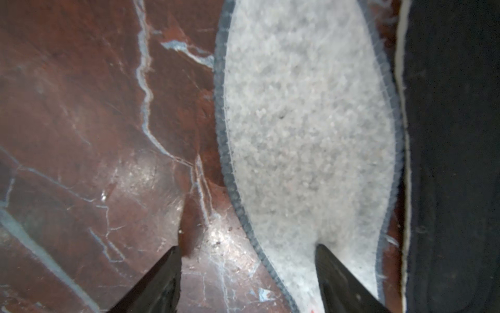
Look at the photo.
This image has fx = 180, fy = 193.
- Right or left? Which way must the black insole near (454, 135) be moved for it to appear horizontally centred in the photo?
A: right B: left
- B
- Imagine someone sliding the black insole near (454, 135) over to the grey felt insole near (306, 121). Right or left, in the image?
A: left B: right
- A
- After a forward step of 27 mm, would the gripper's fingertips sit beyond the grey felt insole near (306, 121)?
A: No B: Yes
- B
